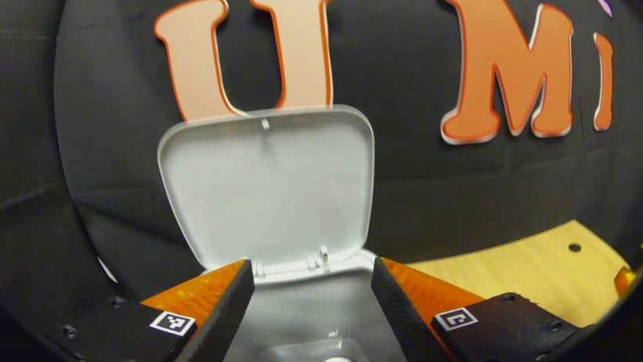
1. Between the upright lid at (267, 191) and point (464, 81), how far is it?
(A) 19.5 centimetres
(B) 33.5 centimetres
(B)
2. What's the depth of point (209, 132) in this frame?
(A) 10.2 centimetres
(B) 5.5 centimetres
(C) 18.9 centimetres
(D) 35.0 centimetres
(C)
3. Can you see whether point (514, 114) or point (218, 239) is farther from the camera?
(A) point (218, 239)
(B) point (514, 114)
(B)
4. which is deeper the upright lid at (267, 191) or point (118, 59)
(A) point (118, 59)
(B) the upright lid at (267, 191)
(A)
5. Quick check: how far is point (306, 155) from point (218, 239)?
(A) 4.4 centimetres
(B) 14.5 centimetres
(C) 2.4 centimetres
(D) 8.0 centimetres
(B)
